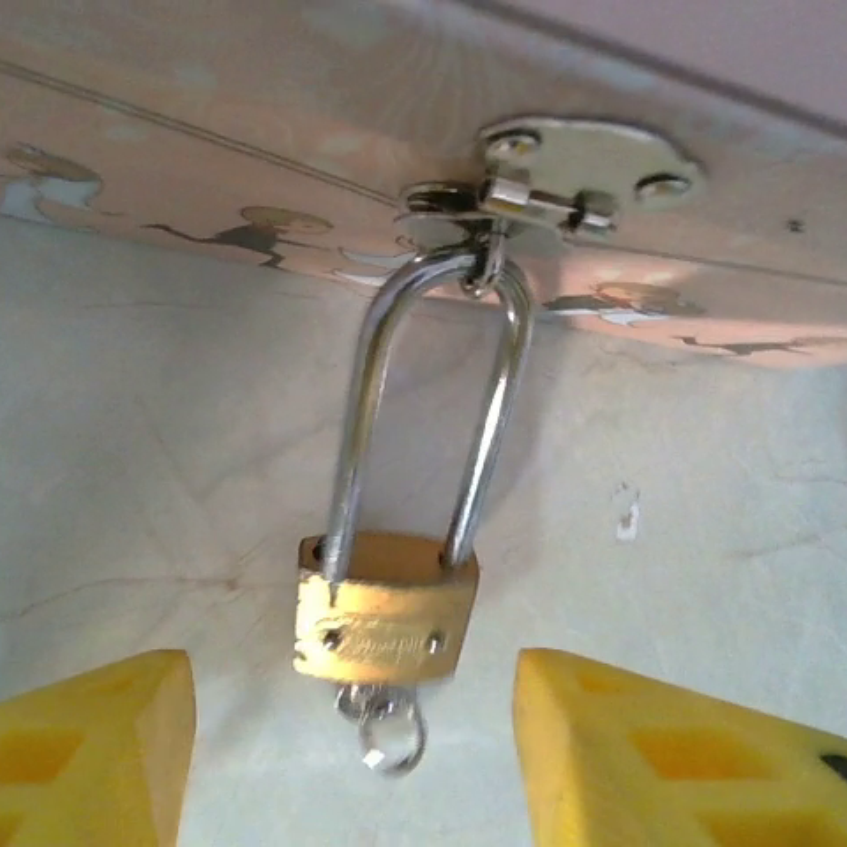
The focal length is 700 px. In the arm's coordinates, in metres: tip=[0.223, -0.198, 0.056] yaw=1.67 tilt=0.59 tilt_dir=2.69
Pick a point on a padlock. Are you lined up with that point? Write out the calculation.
Padlock: pixel (382, 622)
Where the gripper would land: (299, 637)
Gap right in the image ≈ 0.013 m
Gap up in the image ≈ 0.003 m
Image right, in the arm's axes = (cos(yaw), sin(yaw)) = (cos(1.67), sin(1.67)) = (-0.099, 0.995)
Image up, in the arm's axes = (-sin(yaw), cos(yaw)) = (-0.995, -0.099)
Move = gap right × image right + gap up × image up = 0.013 × (-0.099, 0.995) + 0.003 × (-0.995, -0.099) = (-0.004, 0.013) m
New position = tip + move = (0.223, -0.198) + (-0.004, 0.013) = (0.219, -0.185) m
Distance to move = √((-0.004)² + 0.013²) = 0.014 m
Lined up (within 0.02 m)? 0.014 < 0.02, so yes
